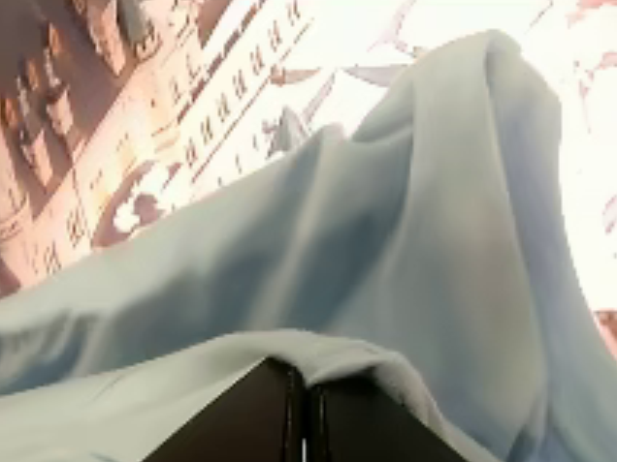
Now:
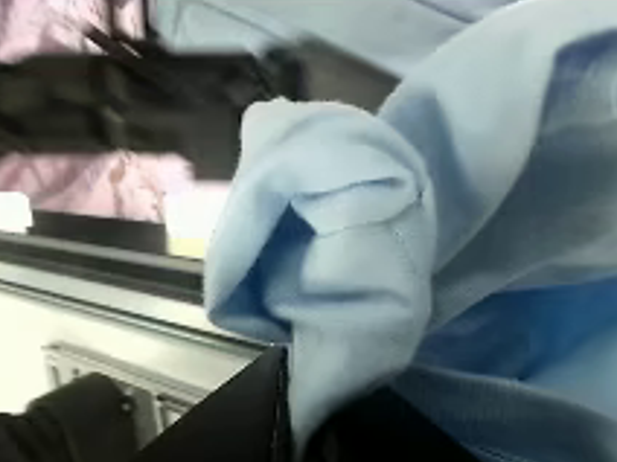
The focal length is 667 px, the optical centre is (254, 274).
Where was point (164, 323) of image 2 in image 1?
out of view
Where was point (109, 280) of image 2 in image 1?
out of view
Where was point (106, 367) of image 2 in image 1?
out of view
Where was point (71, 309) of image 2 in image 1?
out of view
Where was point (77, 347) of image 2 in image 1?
out of view
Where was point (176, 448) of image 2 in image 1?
on the gripper
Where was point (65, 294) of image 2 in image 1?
out of view
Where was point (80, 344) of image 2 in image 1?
out of view
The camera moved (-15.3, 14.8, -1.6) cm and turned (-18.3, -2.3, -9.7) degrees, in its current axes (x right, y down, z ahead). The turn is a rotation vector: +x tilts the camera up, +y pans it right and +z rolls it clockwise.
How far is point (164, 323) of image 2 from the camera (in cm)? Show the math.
Same point in image 1: out of view, so can't triangulate
Estimated depth ~ 64.5 cm
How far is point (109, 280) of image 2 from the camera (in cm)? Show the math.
Same point in image 1: out of view, so can't triangulate
Estimated depth ~ 68.8 cm
